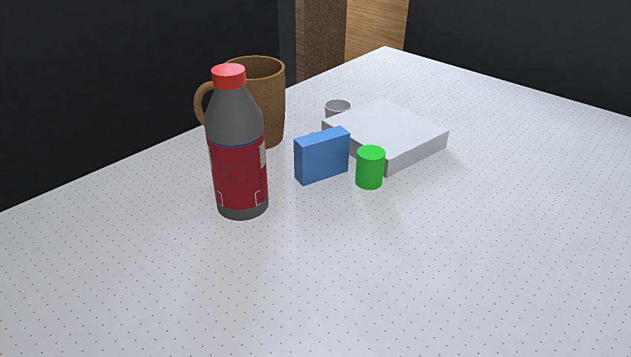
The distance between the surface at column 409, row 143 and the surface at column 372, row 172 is 3 inches.
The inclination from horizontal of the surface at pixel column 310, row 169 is 90°.
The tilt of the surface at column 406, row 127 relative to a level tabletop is 0°.
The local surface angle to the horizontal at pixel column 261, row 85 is 90°.
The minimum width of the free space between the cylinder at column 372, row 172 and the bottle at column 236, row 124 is 4 inches.
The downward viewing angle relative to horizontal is 36°.
